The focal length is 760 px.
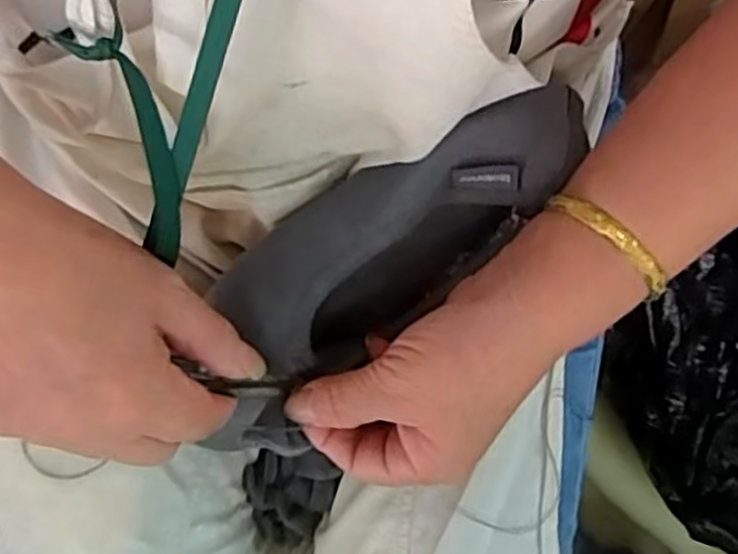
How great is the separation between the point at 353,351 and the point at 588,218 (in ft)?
0.42

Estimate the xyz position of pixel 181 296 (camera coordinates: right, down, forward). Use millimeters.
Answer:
(-75, 8, 300)

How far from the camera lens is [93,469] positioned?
362 mm

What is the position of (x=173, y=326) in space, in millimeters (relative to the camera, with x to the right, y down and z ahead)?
(-77, 19, 298)

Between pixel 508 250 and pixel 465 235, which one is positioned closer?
pixel 508 250

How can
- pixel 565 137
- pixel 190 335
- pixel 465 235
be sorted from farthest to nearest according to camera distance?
pixel 465 235, pixel 565 137, pixel 190 335

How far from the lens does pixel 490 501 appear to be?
0.37 meters

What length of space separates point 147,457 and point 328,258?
0.371ft

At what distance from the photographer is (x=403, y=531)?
1.228ft

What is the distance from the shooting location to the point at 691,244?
0.959 feet

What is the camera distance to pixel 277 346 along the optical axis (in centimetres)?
34.8

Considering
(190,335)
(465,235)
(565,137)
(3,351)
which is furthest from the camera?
(465,235)

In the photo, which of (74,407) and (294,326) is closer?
(74,407)

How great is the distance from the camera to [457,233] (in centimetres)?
38.4

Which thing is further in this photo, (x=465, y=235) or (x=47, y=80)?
(x=465, y=235)

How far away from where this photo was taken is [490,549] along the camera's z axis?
14.31 inches

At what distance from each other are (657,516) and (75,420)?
2.134 feet

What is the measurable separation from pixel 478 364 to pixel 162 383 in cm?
12.1

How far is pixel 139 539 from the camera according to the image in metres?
0.36

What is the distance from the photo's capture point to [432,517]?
1.209ft

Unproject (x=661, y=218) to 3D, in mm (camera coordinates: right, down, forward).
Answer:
(111, -22, 286)

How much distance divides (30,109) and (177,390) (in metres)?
0.18
